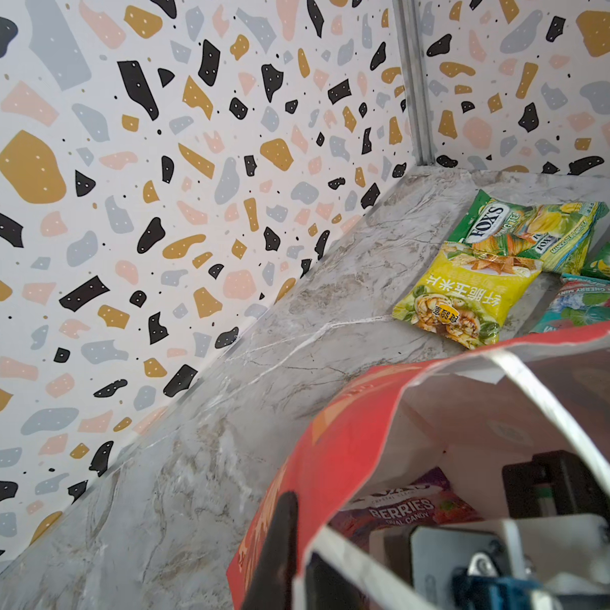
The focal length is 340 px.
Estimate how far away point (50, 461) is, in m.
0.470
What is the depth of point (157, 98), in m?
0.418
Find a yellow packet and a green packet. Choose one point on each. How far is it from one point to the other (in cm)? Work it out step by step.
Yellow packet: pixel (472, 284), depth ≈ 41.6 cm
Green packet: pixel (547, 234), depth ≈ 42.7 cm
Offset in the image plane ≈ 11.7 cm
Depth offset = 42.7 - 41.6 = 1.1 cm
Straight-line distance = √(offset in the image plane² + depth offset²) = √(11.7² + 1.1²) = 11.8 cm
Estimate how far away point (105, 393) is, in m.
0.491
